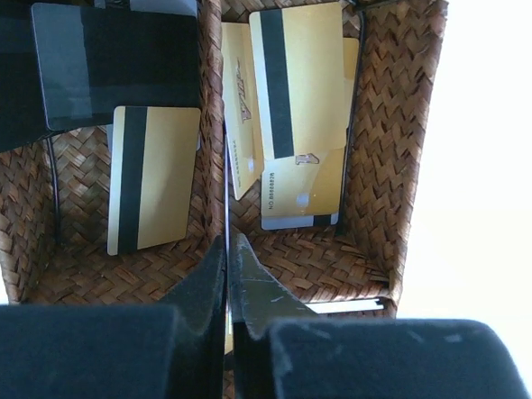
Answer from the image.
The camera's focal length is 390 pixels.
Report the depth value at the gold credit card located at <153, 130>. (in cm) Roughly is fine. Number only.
21
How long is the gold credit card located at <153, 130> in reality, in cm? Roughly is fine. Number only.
8
